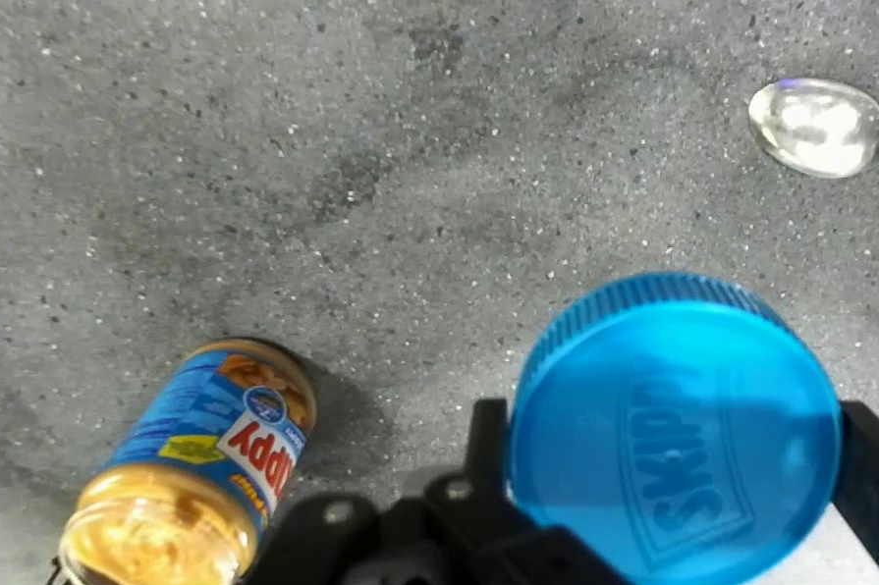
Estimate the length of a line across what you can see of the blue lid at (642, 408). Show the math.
True span ~ 7.2 cm
Opposite edges: (538, 341), (817, 521)
Apparent span = sqrt((817 - 538)**2 + (521 - 341)**2) = 332 px
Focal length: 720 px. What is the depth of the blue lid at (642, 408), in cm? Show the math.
Depth = focal length * true span / apparent span = 720 * 7.2 / 332 = 15.6 cm
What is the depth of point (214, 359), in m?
0.351
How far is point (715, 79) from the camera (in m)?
0.295
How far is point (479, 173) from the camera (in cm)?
31.9
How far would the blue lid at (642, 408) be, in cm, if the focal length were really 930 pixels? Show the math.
Depth = focal length * true span / apparent span = 930 * 7.2 / 332 = 20.2 cm
